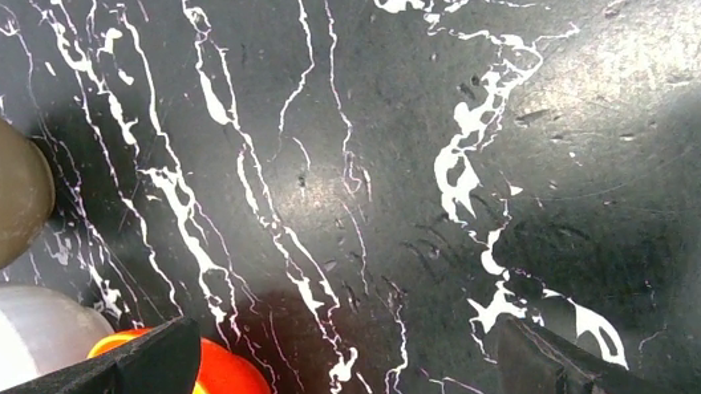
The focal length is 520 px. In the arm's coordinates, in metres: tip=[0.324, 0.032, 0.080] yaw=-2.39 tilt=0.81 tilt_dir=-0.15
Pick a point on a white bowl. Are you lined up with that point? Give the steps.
White bowl: pixel (17, 334)
Where the gripper would land if lowered vertically: (445, 272)
Offset right in the picture ≈ -0.210 m
Offset up in the picture ≈ -0.052 m
Picture right, in the arm's axes = (cos(yaw), sin(yaw)) = (cos(-2.39), sin(-2.39)) = (-0.731, -0.683)
Picture up, in the arm's axes = (-sin(yaw), cos(yaw)) = (0.683, -0.731)
Move = offset right × picture right + offset up × picture up = -0.210 × (-0.731, -0.683) + (-0.052) × (0.683, -0.731) = (0.118, 0.181) m
Goal = tip + move = (0.324, 0.032) + (0.118, 0.181) = (0.442, 0.213) m
Distance to move = √(0.118² + 0.181²) = 0.216 m
Lined up (within 0.02 m)? 0.216 ≥ 0.02, so no
